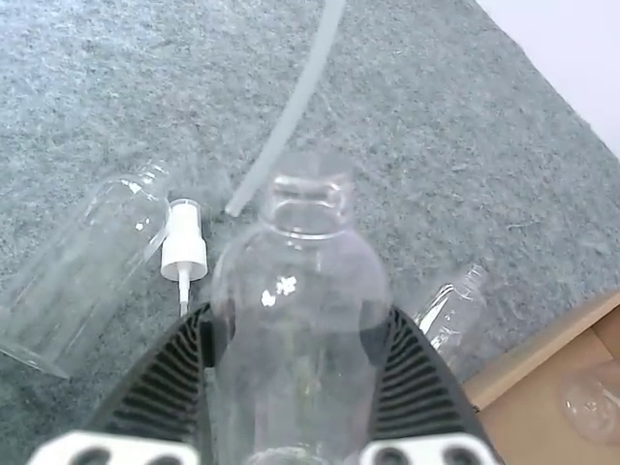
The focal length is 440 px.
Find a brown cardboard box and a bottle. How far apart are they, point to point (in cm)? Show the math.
Brown cardboard box: pixel (515, 396), depth ~ 26.0 cm
Bottle: pixel (56, 305), depth ~ 20.8 cm
Difference in the image plane ~ 24.9 cm
Depth difference = 26.0 - 20.8 = 5.2 cm
Straight-line distance = sqrt(difference in the image plane**2 + depth difference**2) = sqrt(24.9**2 + 5.2**2) = 25.4 cm
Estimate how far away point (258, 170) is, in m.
0.28
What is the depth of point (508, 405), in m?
0.26
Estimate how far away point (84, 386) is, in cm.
19.6
